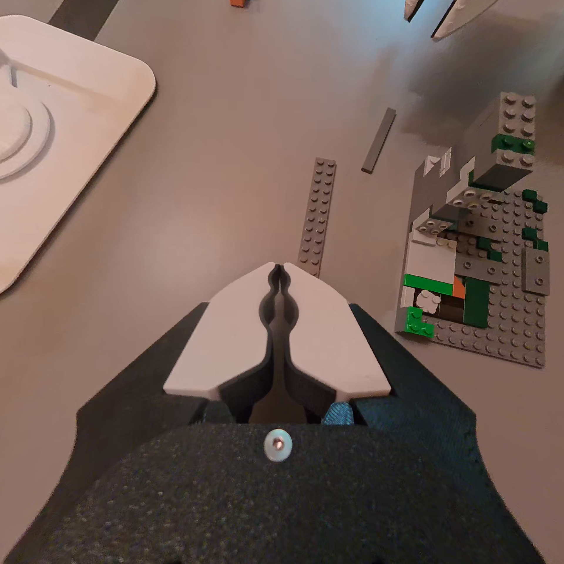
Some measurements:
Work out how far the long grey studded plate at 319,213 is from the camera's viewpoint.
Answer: ~17.7 cm
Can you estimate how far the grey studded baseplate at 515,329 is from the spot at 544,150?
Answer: ~15.7 cm
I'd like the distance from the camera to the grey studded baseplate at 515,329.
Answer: ~15.7 cm
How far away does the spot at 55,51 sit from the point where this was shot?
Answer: ~20.1 cm
